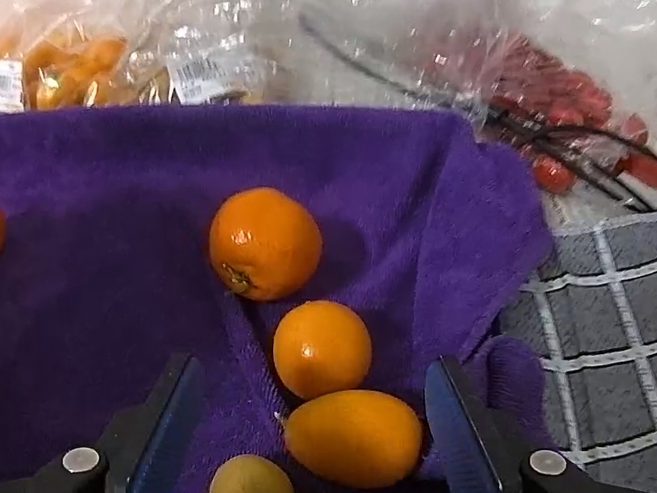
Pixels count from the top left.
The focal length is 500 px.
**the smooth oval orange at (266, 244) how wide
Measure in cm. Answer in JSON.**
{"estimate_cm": 4}

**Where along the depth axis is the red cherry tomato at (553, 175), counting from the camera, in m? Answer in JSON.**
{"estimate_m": 0.23}

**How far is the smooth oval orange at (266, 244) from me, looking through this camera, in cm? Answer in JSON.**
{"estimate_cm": 18}

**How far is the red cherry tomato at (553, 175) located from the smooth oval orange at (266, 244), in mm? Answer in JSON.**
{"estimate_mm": 156}

